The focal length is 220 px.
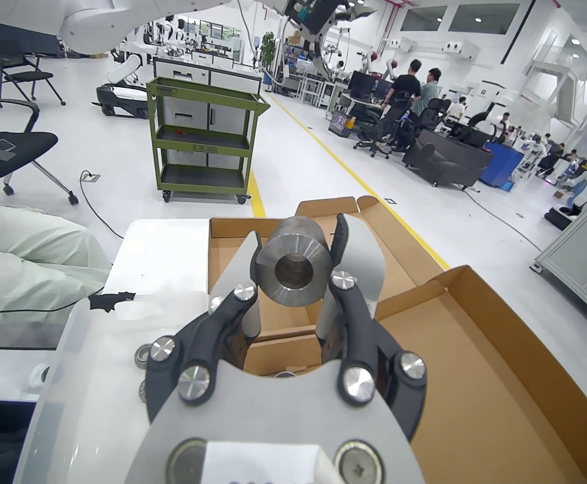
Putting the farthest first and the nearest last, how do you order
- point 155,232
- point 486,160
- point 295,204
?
point 486,160
point 295,204
point 155,232

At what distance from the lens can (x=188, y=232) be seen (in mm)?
595

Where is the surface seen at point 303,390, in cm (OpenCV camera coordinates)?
(0.4, 4.2, 5.8)

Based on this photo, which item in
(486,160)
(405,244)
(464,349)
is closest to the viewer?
(464,349)

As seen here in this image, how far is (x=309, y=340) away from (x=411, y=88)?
368.6cm

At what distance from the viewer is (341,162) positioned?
288.0cm

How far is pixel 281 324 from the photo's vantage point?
1.447 ft

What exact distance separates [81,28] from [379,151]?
376.3cm

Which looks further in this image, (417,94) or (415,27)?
(415,27)

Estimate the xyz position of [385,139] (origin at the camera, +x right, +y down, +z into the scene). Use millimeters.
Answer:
(1573, -1500, 3405)

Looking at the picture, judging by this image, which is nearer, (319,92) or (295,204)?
(295,204)

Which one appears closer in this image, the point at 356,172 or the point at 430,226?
the point at 430,226

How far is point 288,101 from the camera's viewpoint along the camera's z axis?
16.549ft

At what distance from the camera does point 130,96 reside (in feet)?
8.214

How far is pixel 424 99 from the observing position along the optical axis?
3059mm

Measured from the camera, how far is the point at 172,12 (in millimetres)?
360

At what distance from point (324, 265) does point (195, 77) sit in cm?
183.0

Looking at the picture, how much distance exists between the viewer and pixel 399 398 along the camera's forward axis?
0.061 m

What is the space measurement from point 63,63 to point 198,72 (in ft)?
18.348

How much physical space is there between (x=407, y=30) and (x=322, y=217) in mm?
7497

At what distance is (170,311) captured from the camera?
37.4 centimetres

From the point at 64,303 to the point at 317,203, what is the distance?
765 millimetres

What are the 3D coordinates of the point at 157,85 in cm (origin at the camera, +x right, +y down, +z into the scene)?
(-71.6, -82.7, 117.5)
